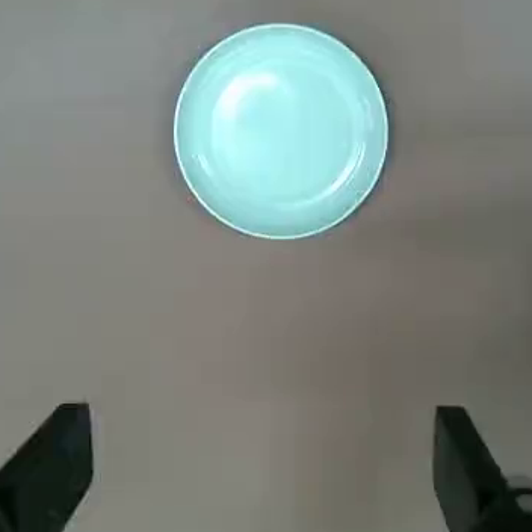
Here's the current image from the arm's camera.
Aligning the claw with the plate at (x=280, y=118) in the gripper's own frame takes 15 millimetres left and 99 millimetres up.
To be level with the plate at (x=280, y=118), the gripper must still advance 416 millimetres.
